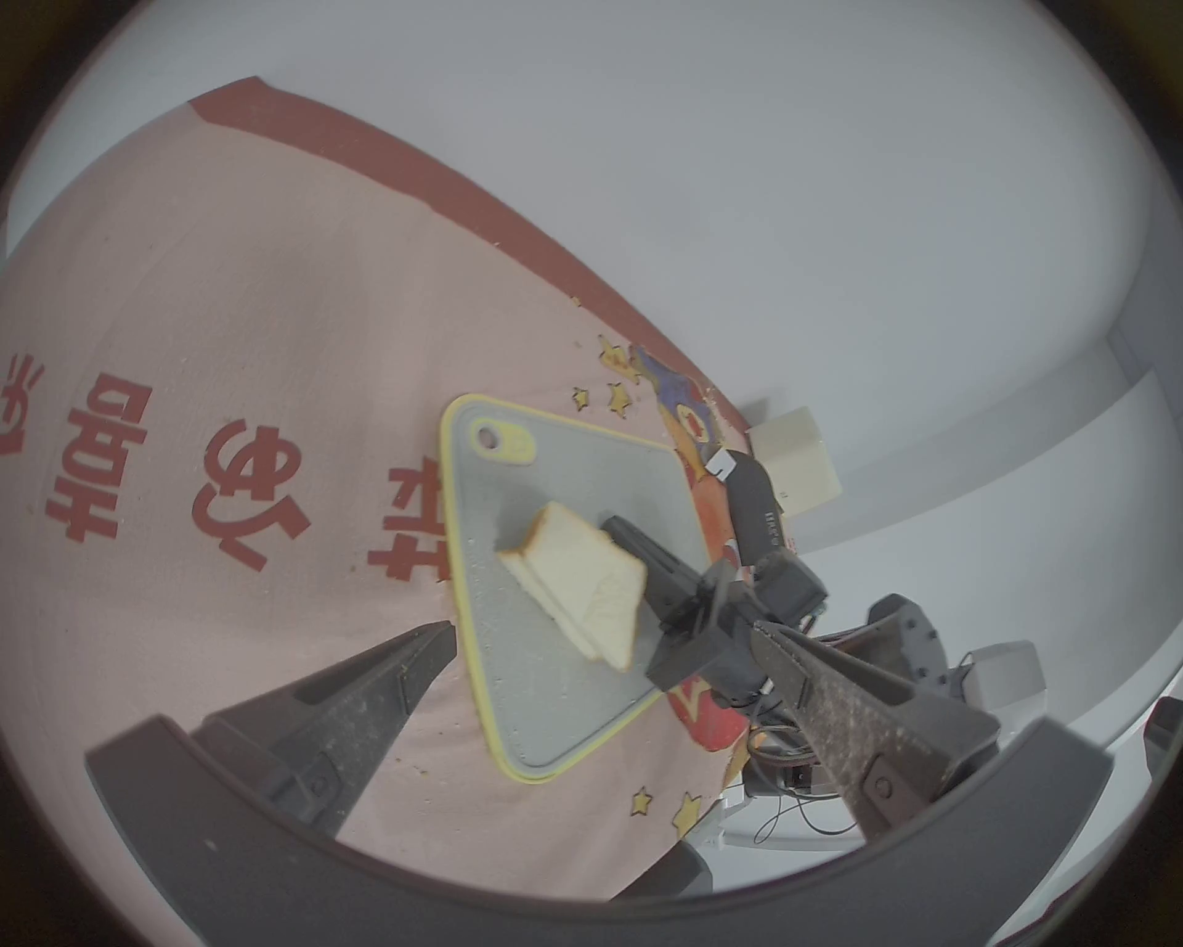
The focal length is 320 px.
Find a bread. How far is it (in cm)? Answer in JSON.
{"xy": [577, 589], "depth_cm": 15.0}
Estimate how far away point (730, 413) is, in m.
0.659
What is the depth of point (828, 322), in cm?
49.7
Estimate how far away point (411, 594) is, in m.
0.115
